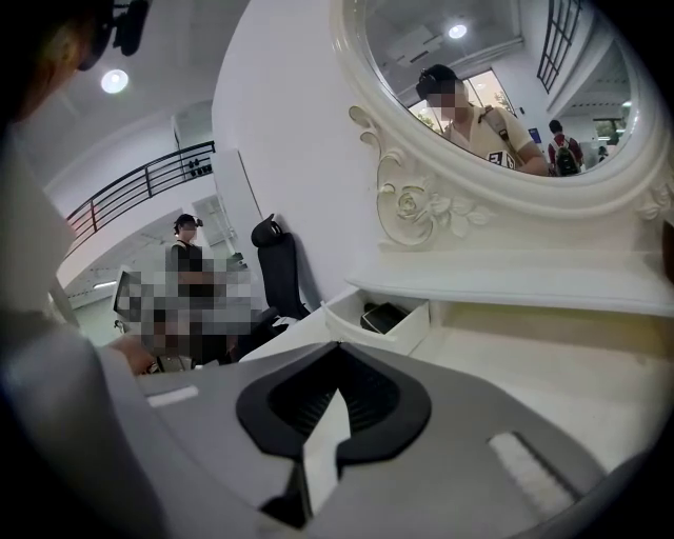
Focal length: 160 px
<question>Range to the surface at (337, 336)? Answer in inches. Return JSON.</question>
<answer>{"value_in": 9.1}</answer>
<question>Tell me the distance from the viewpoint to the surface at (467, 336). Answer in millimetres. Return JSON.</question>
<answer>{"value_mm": 186}</answer>
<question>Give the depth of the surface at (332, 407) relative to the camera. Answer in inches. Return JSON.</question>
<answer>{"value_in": 6.5}</answer>
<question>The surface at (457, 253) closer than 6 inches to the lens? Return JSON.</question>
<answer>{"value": false}</answer>
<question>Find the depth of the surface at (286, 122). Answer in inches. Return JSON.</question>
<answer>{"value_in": 18.6}</answer>
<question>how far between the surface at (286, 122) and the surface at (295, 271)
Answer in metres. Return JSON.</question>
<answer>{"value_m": 0.691}</answer>
